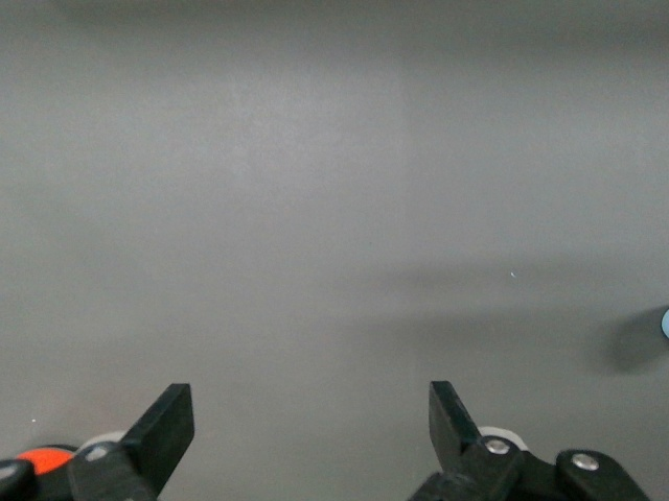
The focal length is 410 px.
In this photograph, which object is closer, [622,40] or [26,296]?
[622,40]

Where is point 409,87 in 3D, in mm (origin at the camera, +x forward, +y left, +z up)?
(500, -88, 208)

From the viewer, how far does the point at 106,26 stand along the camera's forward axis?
50.5 centimetres

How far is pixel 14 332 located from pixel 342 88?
578mm

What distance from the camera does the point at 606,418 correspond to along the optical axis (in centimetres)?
56.0

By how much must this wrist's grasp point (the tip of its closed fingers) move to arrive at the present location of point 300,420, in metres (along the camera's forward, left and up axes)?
(0.420, 0.044, -0.177)

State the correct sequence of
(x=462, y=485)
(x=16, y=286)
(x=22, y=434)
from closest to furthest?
(x=462, y=485) < (x=16, y=286) < (x=22, y=434)

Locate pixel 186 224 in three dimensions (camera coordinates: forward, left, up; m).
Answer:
(0.543, 0.203, 0.040)

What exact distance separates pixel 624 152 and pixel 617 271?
152mm

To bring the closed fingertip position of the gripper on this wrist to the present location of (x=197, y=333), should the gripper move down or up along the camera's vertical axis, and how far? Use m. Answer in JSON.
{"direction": "down", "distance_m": 0.048}

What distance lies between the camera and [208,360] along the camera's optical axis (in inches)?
22.64

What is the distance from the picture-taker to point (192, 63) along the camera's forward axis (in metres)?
0.507

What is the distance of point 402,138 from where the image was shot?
20.07 inches

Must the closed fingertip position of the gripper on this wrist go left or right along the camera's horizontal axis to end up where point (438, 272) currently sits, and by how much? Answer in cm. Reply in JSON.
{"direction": "right", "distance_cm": 14.4}

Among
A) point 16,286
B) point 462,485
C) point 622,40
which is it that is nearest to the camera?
point 462,485

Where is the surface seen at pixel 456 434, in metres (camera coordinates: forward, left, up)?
(0.115, -0.034, -0.051)

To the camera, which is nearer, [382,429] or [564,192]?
[564,192]

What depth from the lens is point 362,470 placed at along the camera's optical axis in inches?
23.36

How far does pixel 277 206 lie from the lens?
1.746 feet

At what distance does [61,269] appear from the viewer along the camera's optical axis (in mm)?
562

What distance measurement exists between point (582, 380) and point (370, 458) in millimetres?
317

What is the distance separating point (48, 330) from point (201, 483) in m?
0.320

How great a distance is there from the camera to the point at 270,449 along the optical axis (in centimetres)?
59.5

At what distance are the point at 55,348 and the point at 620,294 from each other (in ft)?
2.587

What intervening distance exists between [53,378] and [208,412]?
23.5 cm

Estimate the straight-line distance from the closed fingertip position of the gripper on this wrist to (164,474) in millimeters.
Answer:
59
